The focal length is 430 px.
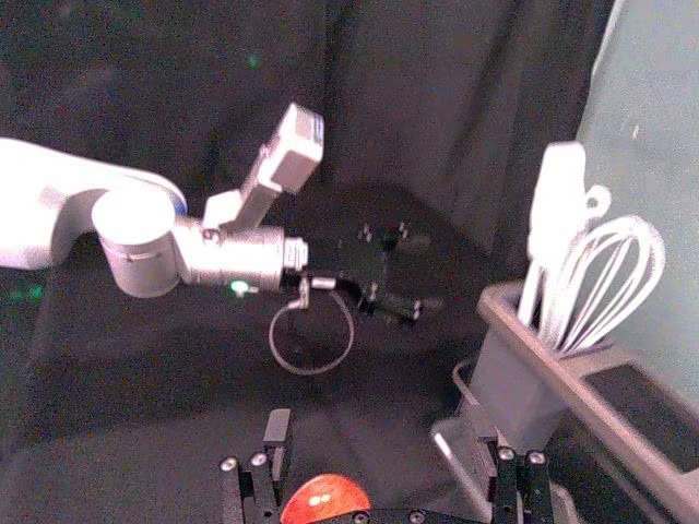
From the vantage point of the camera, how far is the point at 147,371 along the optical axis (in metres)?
0.411

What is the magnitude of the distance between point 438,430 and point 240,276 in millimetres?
217

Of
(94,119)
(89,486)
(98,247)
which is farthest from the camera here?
(94,119)

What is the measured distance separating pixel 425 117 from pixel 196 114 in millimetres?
414

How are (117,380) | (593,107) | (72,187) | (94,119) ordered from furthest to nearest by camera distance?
(593,107), (94,119), (117,380), (72,187)

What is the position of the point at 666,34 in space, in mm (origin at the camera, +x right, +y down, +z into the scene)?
(503, -363, 676)

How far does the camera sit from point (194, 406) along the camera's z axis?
385 mm

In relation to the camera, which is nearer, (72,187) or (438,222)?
(72,187)

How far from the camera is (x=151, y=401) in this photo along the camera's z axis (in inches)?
15.17

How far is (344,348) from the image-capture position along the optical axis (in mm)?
469

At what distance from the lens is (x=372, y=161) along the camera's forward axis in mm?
851

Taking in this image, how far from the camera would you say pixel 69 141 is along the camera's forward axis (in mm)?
663

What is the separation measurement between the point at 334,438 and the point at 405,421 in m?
0.069

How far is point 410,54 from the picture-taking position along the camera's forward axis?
743 mm

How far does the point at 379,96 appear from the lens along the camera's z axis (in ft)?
2.551

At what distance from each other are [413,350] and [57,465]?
0.337 meters

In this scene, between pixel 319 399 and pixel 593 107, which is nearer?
pixel 319 399

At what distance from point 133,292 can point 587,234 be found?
1.153 feet

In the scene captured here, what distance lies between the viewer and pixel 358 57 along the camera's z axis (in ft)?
2.388

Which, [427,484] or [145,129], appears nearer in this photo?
[427,484]

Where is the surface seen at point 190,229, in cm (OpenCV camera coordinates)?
(-12.9, -2.7, 35.1)

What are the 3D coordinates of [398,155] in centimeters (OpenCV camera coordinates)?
(9.8, -21.4, 85.6)

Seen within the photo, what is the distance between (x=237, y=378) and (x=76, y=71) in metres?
0.524
